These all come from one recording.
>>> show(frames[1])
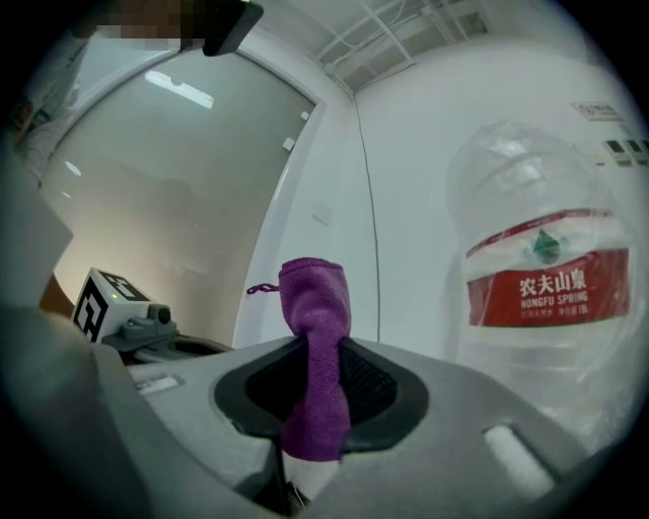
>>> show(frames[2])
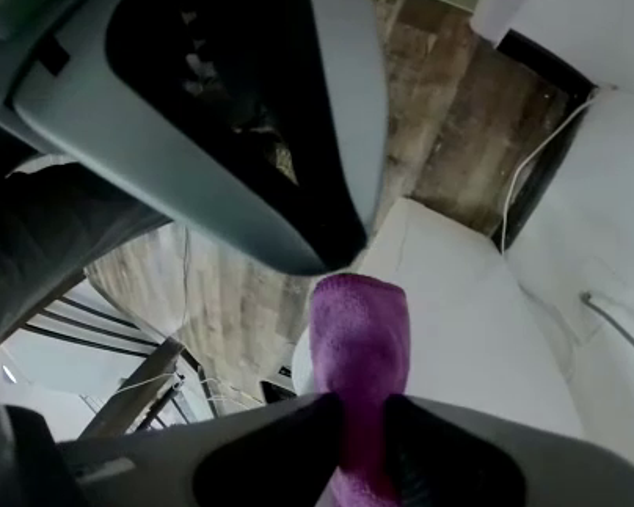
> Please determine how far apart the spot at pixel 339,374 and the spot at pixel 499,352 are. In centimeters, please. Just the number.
20
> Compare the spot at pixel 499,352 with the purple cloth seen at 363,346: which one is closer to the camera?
purple cloth seen at 363,346
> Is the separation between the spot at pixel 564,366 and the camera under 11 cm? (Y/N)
N.
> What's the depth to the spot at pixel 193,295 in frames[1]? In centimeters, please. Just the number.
37
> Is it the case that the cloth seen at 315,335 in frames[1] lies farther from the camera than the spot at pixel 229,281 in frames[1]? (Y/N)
N.
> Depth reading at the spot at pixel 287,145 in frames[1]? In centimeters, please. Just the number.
61
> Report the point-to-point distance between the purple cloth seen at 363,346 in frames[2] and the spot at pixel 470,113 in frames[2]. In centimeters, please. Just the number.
60
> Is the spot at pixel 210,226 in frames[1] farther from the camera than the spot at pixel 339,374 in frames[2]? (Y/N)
Y.
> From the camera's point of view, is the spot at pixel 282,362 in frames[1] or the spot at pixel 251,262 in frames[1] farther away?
spot at pixel 251,262 in frames[1]
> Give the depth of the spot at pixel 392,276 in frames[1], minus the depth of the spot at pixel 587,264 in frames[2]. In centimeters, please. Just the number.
22
